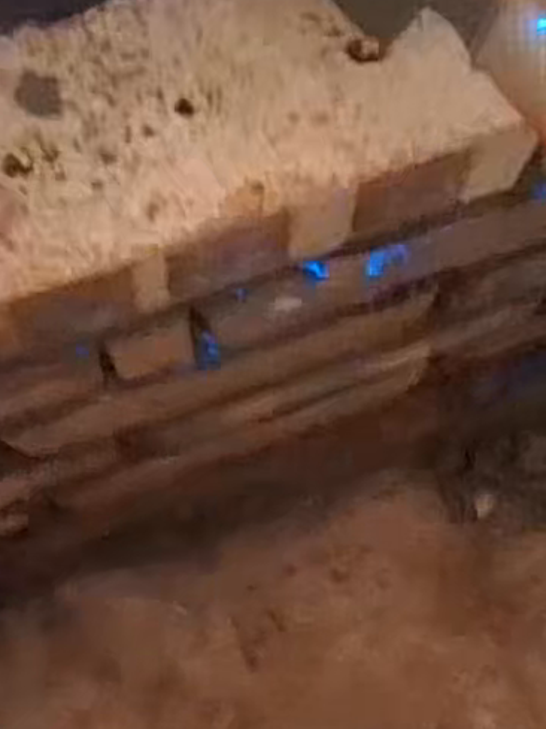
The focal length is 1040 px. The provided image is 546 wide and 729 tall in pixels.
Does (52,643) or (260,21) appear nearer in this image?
(260,21)

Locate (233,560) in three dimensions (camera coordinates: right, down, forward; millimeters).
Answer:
(-26, 129, 673)

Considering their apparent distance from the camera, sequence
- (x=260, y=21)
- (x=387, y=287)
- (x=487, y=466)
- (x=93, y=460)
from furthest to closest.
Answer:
(x=487, y=466) → (x=93, y=460) → (x=387, y=287) → (x=260, y=21)

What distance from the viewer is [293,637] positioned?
660mm

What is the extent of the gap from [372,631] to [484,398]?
16.9cm

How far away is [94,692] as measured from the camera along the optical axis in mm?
639

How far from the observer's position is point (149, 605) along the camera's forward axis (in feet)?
2.17

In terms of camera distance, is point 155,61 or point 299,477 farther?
point 299,477

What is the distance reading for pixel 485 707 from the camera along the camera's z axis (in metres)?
0.66

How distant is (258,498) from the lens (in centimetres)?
68.3

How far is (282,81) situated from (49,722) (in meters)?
0.43

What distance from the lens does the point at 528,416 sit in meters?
0.72

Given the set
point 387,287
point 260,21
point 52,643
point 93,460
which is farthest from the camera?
point 52,643

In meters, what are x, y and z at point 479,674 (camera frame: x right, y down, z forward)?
(0.132, 0.200, 0.670)

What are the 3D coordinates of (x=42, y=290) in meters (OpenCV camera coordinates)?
(-0.080, -0.025, 0.357)

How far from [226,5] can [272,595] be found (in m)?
0.39

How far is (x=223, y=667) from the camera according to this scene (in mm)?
651

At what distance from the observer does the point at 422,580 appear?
2.225ft

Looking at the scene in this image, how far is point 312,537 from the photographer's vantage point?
0.68m

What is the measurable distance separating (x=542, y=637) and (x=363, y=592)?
0.12 meters

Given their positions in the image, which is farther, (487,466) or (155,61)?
(487,466)

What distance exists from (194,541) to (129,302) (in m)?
0.31

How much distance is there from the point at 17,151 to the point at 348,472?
0.37m
